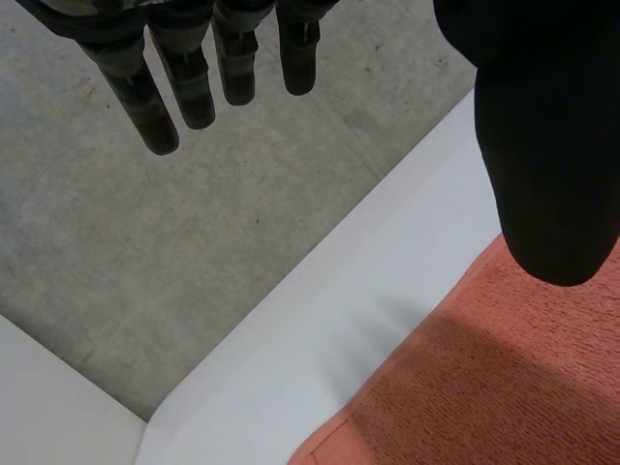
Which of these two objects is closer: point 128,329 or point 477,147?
point 477,147

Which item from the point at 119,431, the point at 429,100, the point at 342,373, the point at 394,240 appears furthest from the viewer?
the point at 429,100

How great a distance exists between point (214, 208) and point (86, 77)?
25.9 cm

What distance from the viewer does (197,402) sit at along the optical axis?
499 millimetres

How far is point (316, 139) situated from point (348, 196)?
0.110 meters

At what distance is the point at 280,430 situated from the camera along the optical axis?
12.12 inches

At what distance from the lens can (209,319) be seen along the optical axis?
2.048 feet

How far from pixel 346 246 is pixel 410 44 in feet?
1.245

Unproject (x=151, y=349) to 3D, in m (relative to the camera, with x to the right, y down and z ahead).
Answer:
(-0.257, 0.183, 0.609)

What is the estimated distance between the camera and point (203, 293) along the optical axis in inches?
24.30

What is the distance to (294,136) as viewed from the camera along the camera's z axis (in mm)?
619

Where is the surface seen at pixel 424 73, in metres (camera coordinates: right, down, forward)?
(0.197, -0.282, 0.655)

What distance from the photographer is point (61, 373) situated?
0.551 meters

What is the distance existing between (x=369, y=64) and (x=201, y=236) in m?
0.397

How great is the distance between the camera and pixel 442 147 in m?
0.547

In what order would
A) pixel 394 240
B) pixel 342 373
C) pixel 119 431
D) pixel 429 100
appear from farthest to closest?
pixel 429 100
pixel 119 431
pixel 394 240
pixel 342 373

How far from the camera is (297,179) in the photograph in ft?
2.063

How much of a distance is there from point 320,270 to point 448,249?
0.230 meters

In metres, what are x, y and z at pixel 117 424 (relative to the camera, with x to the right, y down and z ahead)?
(-0.283, 0.278, 0.553)

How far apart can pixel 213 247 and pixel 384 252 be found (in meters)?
0.305

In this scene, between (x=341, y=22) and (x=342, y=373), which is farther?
(x=341, y=22)

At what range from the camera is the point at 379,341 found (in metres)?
0.301

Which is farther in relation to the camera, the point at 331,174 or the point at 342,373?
the point at 331,174
